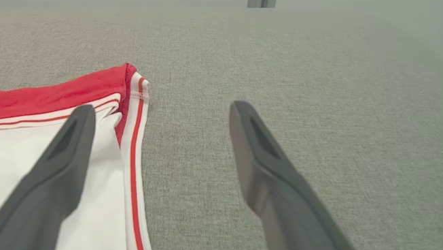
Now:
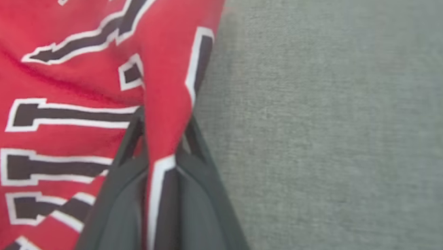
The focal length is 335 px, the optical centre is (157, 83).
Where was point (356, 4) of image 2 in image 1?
[203, 112]
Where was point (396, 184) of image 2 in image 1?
[209, 209]
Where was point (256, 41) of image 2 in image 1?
[145, 132]
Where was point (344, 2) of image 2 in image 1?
[197, 110]
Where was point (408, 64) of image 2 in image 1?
[224, 146]
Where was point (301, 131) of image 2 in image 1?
[164, 183]
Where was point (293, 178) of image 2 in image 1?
[157, 209]
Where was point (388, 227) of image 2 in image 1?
[202, 231]
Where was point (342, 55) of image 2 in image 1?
[191, 141]
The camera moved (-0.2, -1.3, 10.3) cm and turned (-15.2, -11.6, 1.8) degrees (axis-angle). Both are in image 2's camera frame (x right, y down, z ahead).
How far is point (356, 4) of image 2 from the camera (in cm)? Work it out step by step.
Same point in image 1: (203, 112)
Lens distortion: small
Corrected for the turn = (203, 112) rotated by (15.2, 11.6, -1.8) degrees = (276, 19)
Shift in x = 276 - 356 = -80 px
Pixels from centre = 276 - 157 = 119 px
Depth = (focal length · move right - pixels from centre · move ahead) / shift = (335 · (-0.2) - 119 · 10.3) / (-80) = (-67 - 1225.7) / (-80) = -1292.7 / (-80) = 16.2 cm
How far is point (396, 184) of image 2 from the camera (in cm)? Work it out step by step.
Same point in image 1: (209, 209)
Lens distortion: small
Corrected for the turn = (209, 209) rotated by (15.2, 11.6, -1.8) degrees = (279, 116)
Shift in x = 279 - 396 = -117 px
Pixels from centre = 279 - 157 = 122 px
Depth = (focal length · move right - pixels from centre · move ahead) / shift = (335 · (-0.2) - 122 · 10.3) / (-117) = (-67 - 1256.6) / (-117) = -1323.6 / (-117) = 11.3 cm
